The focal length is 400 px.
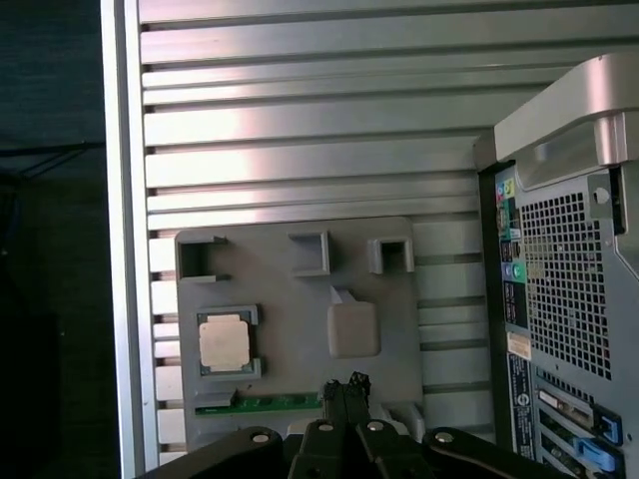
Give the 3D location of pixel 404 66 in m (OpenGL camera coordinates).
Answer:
(0.082, 0.169, -0.373)

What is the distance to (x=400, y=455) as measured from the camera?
3.77 inches

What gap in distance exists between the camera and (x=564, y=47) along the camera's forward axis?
14.62 inches

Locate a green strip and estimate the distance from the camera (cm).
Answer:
(265, 402), 34.8 cm

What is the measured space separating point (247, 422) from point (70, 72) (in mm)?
1342

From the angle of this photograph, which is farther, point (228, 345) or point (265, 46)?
point (265, 46)

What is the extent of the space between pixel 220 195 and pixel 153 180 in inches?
2.59

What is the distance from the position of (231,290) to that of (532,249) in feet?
0.832

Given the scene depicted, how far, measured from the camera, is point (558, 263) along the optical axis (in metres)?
0.266

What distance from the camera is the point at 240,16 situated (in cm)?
37.6

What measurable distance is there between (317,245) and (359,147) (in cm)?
10.1

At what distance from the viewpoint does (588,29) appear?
37.1 centimetres

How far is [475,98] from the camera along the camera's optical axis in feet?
1.217

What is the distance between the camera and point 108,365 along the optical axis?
1197 mm

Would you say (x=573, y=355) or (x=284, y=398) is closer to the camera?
(x=573, y=355)

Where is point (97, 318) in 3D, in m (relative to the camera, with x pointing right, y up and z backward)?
(-0.678, -0.227, -1.205)

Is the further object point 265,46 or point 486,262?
point 265,46

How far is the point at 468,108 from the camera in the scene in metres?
0.371
